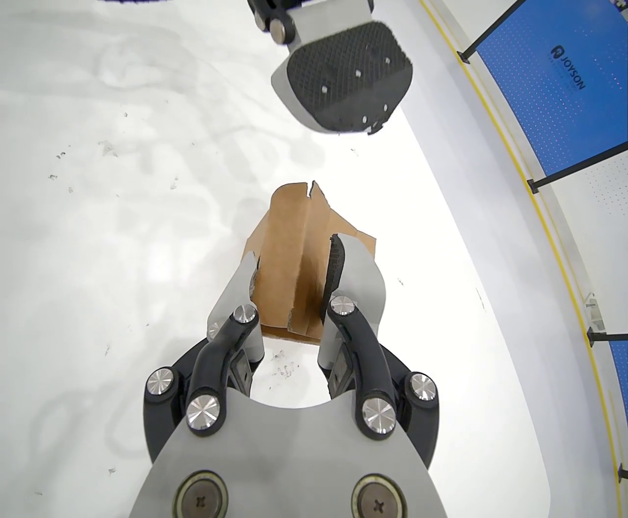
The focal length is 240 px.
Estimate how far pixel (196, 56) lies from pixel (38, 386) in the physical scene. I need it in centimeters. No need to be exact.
34
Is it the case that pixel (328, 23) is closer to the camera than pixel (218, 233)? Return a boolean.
True
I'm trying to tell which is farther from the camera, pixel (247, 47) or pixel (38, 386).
pixel (247, 47)
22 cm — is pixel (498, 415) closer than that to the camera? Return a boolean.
False
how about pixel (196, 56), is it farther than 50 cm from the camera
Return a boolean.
False
